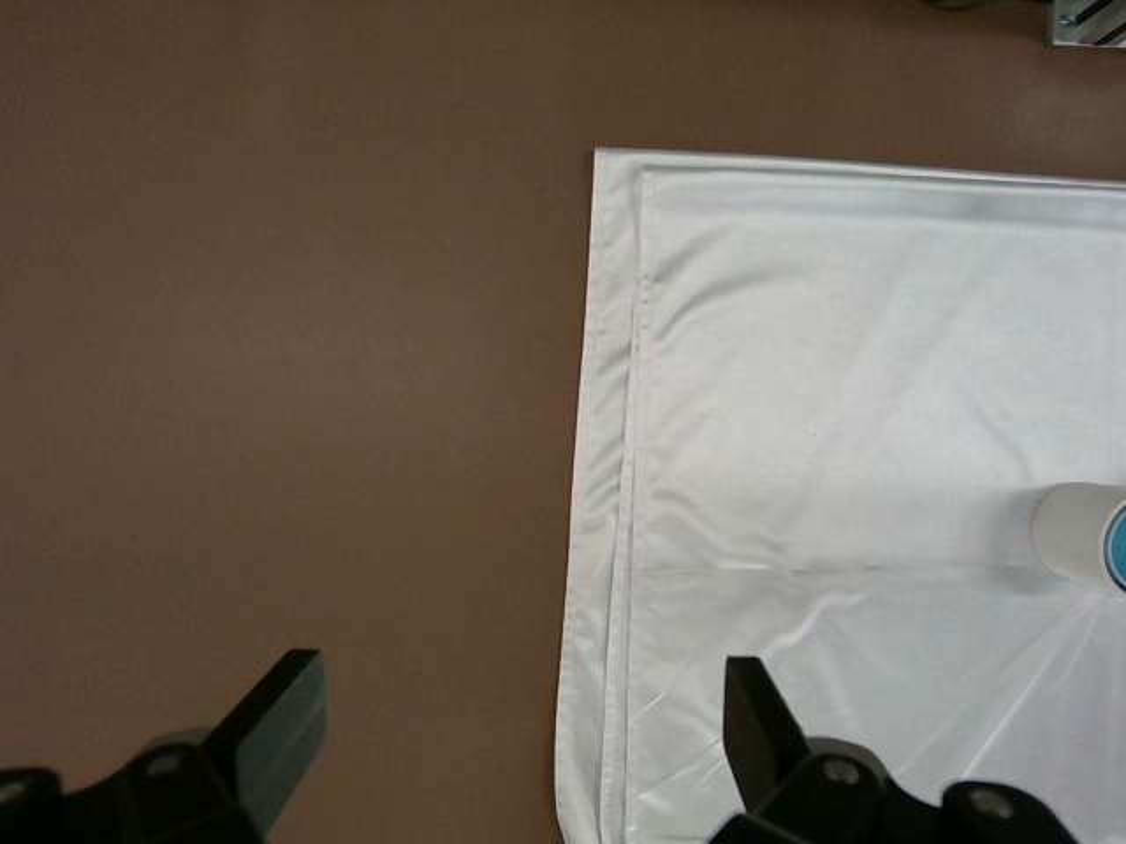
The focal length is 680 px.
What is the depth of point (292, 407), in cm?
60.0
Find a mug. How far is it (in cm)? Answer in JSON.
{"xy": [1075, 533], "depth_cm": 56.6}
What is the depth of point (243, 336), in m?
0.597
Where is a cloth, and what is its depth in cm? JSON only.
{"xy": [845, 352], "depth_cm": 60.9}
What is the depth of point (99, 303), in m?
0.593
